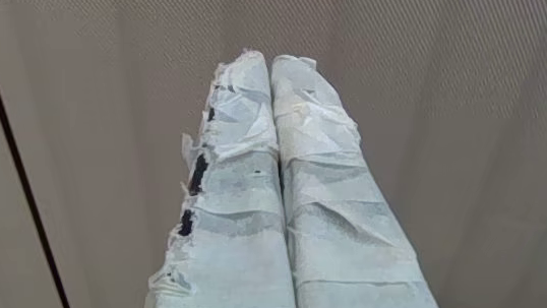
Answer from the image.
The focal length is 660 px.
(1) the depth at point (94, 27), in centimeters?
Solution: 23.8 cm
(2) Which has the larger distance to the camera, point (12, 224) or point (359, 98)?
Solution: point (12, 224)
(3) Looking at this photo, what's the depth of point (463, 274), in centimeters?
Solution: 38.6 cm
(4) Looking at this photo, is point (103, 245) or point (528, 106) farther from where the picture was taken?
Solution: point (103, 245)
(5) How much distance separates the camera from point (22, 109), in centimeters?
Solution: 26.5 cm
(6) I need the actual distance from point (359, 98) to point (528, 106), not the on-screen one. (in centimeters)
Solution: 7.2 cm
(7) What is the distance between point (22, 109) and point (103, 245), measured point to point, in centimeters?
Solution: 10.3 cm
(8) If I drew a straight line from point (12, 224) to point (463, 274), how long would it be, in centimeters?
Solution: 24.7 cm
